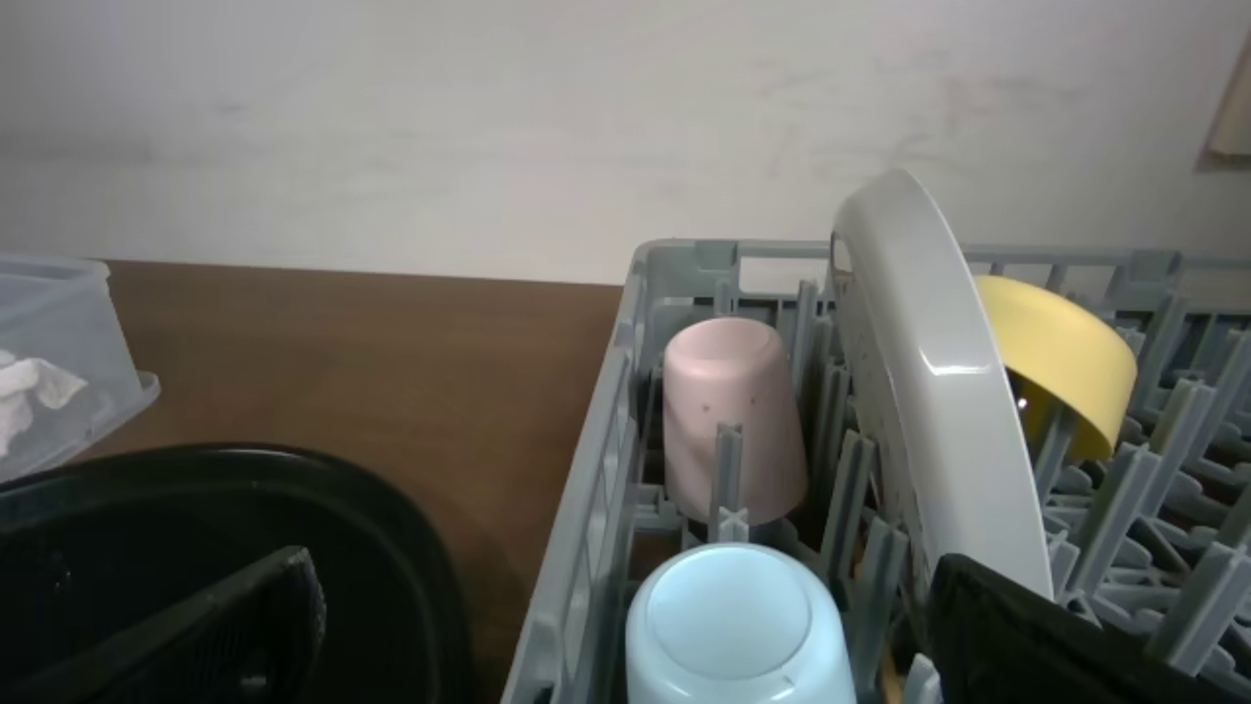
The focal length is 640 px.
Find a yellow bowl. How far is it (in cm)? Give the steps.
Position in the image: (1062, 349)
Edges: (1044, 289), (1100, 458)
Apparent span = sqrt((1100 - 1044)^2 + (458 - 289)^2) = 178 px
Physical span ≈ 8.4 cm
Depth = focal length * physical span / apparent span = 640 * 8.4 / 178 = 30.2 cm
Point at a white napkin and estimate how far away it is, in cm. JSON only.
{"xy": [42, 372], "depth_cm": 42.9}
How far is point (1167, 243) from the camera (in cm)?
51.6
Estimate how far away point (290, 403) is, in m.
0.47
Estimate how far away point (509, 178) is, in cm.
60.8
